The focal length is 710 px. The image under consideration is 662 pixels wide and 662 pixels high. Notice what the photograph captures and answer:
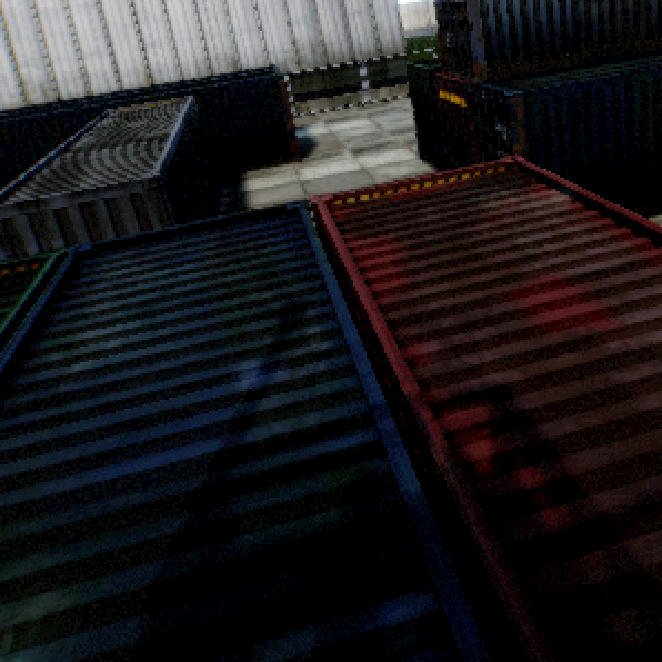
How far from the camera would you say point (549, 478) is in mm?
3236

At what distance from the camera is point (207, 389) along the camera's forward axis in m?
4.73

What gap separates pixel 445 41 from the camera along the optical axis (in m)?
16.3

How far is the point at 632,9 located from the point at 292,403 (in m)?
14.4

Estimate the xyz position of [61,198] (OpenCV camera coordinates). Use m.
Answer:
(-3.89, -1.99, 11.01)

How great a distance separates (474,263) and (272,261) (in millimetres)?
2005

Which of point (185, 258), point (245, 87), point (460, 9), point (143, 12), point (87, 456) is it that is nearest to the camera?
point (87, 456)

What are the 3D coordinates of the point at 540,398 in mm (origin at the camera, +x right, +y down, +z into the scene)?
(1165, 369, 3822)

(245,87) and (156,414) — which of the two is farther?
(245,87)

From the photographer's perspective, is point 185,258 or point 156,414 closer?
point 156,414

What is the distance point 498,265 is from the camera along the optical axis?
223 inches

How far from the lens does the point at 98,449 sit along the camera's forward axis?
4349 millimetres

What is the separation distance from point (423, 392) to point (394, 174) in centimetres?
1773

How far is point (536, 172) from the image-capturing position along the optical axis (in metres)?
7.56

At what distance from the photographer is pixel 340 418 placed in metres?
4.08

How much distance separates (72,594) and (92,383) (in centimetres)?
207

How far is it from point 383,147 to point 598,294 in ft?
69.0

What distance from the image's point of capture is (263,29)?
117 ft

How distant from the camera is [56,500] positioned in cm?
401

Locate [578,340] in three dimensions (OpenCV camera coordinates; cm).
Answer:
(157, 6, 431)

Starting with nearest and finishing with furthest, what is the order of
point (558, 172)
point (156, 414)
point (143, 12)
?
point (156, 414), point (558, 172), point (143, 12)

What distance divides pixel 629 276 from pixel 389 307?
1.79m

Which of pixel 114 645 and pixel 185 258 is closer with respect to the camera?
pixel 114 645
